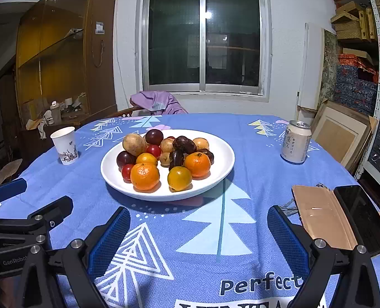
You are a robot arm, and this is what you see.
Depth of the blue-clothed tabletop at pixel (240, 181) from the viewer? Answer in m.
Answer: 0.300 m
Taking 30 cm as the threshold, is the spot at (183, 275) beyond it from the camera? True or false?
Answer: false
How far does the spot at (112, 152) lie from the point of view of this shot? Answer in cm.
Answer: 34.2 cm
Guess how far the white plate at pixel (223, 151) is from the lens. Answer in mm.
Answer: 352 mm
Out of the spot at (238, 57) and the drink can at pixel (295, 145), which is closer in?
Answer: the drink can at pixel (295, 145)
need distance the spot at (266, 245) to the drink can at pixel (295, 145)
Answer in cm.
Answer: 24.8 cm
